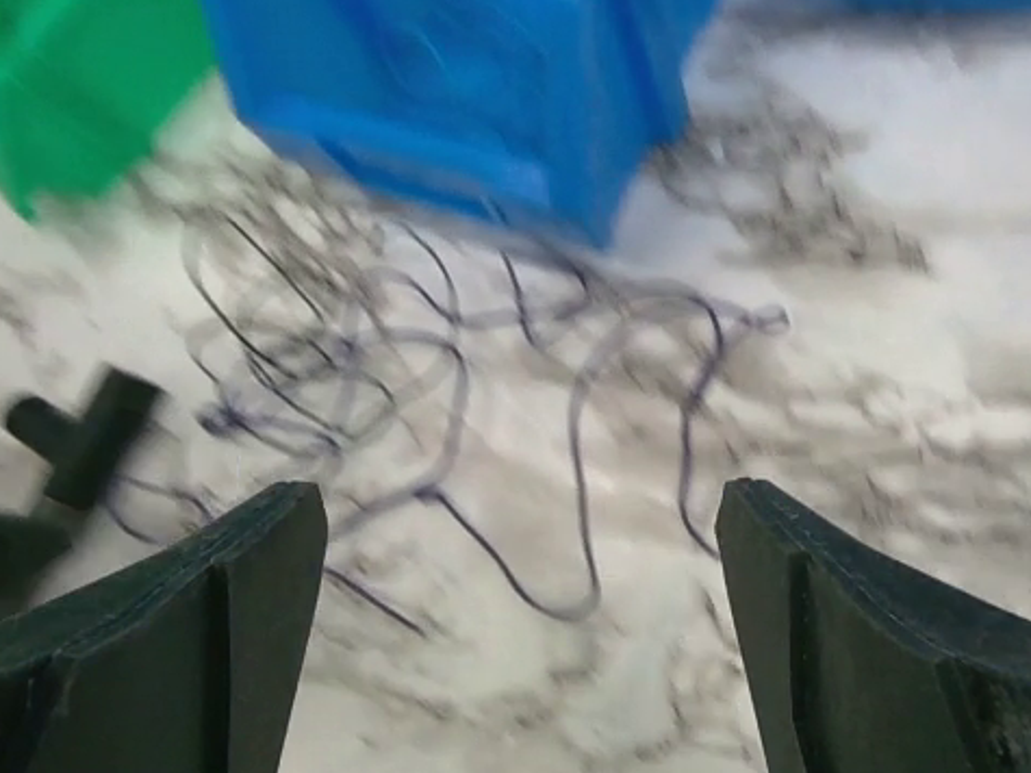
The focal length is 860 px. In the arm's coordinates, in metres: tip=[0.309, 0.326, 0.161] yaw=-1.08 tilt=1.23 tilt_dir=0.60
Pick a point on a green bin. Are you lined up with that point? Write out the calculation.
Green bin: pixel (111, 29)
Going straight down, the gripper lands at: (666, 594)
Error right in the image ~ -0.213 m
Error up in the image ~ 0.235 m
Image right, in the arm's axes = (cos(yaw), sin(yaw)) = (cos(-1.08), sin(-1.08)) = (0.471, -0.882)
Image up, in the arm's axes = (-sin(yaw), cos(yaw)) = (0.882, 0.471)
Move = error right * image right + error up * image up = -0.213 * (0.471, -0.882) + 0.235 * (0.882, 0.471) = (0.107, 0.299) m
Goal = tip + move = (0.309, 0.326) + (0.107, 0.299) = (0.416, 0.625) m
Length of the move = sqrt(0.107**2 + 0.299**2) = 0.318 m
Lined up (within 0.02 m)? 0.318 >= 0.02, so no
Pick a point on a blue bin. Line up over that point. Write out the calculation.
Blue bin: pixel (459, 37)
Going straight down, the gripper lands at: (666, 594)
Error right in the image ~ -0.075 m
Error up in the image ~ 0.237 m
Image right, in the arm's axes = (cos(yaw), sin(yaw)) = (cos(-1.08), sin(-1.08)) = (0.471, -0.882)
Image up, in the arm's axes = (-sin(yaw), cos(yaw)) = (0.882, 0.471)
Move = error right * image right + error up * image up = -0.075 * (0.471, -0.882) + 0.237 * (0.882, 0.471) = (0.174, 0.178) m
Goal = tip + move = (0.309, 0.326) + (0.174, 0.178) = (0.483, 0.504) m
Length of the move = sqrt(0.174**2 + 0.178**2) = 0.249 m
Lined up before moving (within 0.02 m)? 0.249 >= 0.02, so no
